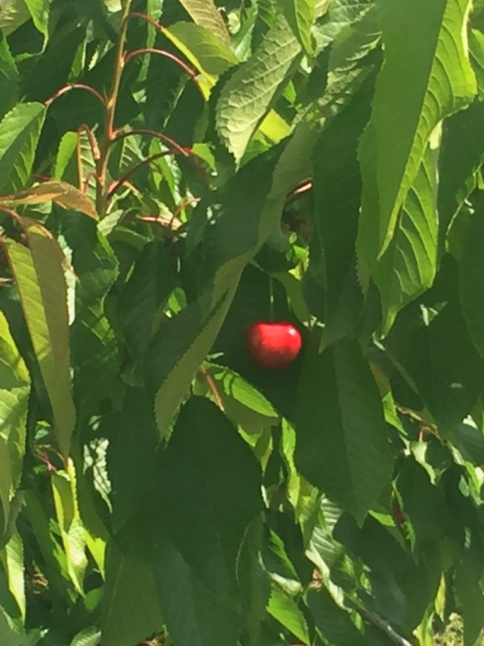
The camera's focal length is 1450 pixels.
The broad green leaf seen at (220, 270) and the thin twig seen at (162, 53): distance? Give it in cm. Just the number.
23.6
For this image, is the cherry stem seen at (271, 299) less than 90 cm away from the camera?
Yes
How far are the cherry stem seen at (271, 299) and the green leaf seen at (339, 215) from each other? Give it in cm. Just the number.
13.5
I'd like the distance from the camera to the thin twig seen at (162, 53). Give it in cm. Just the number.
75.5
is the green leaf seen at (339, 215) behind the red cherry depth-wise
No
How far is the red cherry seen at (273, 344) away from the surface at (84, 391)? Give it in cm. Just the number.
8.7
